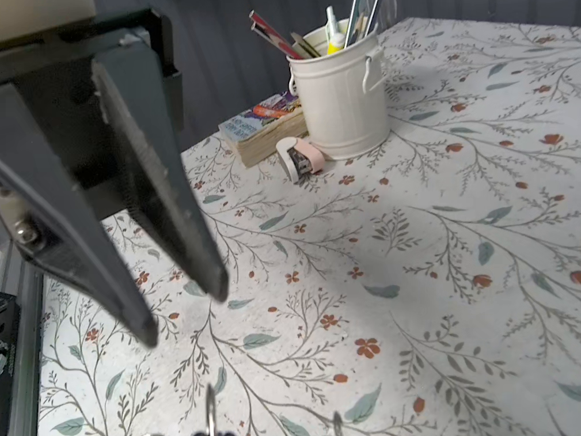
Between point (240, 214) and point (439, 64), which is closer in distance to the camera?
point (240, 214)

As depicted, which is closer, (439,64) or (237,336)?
(237,336)

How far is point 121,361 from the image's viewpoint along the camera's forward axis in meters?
0.333

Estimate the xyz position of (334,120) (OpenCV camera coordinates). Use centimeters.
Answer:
(4.3, -9.9, 44.6)

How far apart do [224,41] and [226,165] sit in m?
0.245

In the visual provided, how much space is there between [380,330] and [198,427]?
0.485 feet

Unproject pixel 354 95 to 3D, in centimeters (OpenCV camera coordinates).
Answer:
(6.1, -11.9, 42.8)

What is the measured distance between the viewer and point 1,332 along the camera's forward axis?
0.402 metres

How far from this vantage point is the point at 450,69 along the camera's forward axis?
55.5cm

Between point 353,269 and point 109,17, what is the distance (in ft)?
0.871

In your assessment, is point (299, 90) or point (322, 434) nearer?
point (322, 434)

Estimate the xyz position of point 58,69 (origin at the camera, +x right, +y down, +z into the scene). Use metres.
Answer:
(-0.074, -0.045, 0.114)

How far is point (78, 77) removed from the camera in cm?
12.0

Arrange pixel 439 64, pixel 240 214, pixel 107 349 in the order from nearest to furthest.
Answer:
1. pixel 107 349
2. pixel 240 214
3. pixel 439 64

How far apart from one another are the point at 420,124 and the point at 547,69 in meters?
0.138

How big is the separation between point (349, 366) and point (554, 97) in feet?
1.118

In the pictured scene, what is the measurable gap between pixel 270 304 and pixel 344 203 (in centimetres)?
13.4

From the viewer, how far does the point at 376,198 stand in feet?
1.332

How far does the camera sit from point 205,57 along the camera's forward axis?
2.166ft

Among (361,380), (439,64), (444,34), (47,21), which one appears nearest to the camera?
(47,21)

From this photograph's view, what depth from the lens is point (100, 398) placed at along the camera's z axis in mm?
308

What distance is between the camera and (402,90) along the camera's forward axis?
1.815ft

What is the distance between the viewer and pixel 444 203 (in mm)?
377
